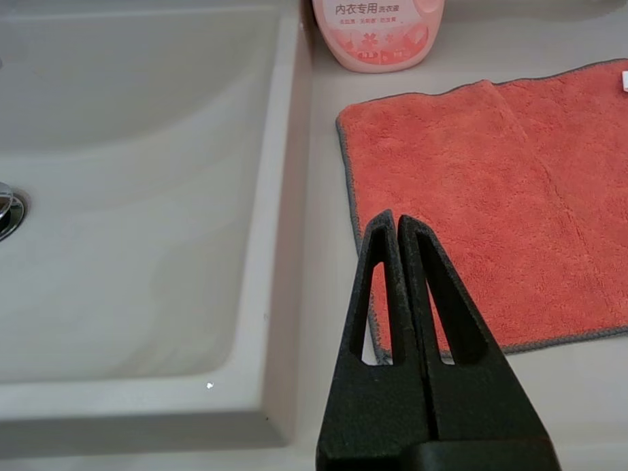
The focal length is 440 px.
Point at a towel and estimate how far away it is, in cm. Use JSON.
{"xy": [612, 233], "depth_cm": 28.0}
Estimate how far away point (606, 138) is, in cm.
32.2
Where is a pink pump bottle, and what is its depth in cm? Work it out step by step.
Pixel: (379, 33)
Endpoints: (323, 36), (435, 36)
Size in pixels = 435 - 323 = 112 px
Actual size ≈ 8.9 cm
Distance = focal length · actual size / size in pixels = 440 · 8.9 / 112 = 35.0 cm
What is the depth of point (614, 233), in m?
0.280
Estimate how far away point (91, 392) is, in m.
0.193
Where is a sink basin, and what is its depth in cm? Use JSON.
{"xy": [119, 104], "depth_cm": 39.0}
